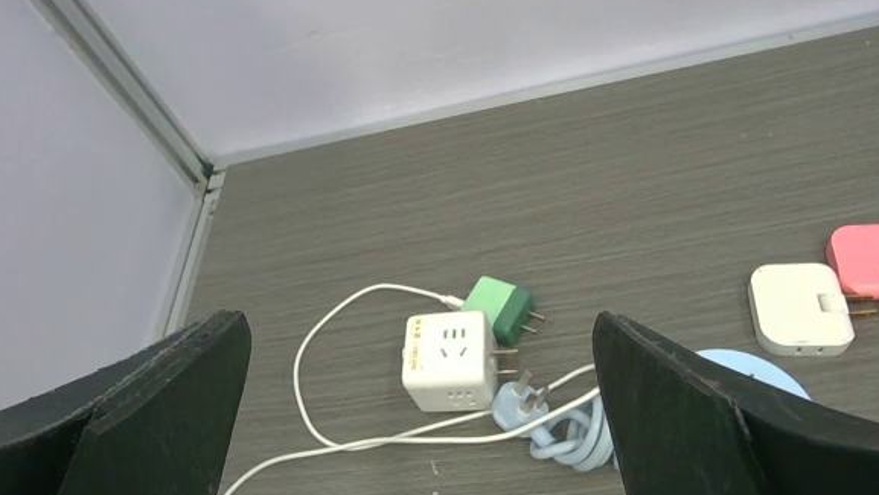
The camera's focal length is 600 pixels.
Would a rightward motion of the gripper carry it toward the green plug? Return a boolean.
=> True
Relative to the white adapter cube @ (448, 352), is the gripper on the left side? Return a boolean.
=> True
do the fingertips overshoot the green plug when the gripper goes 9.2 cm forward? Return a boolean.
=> False
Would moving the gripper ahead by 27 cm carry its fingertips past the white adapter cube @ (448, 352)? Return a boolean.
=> True
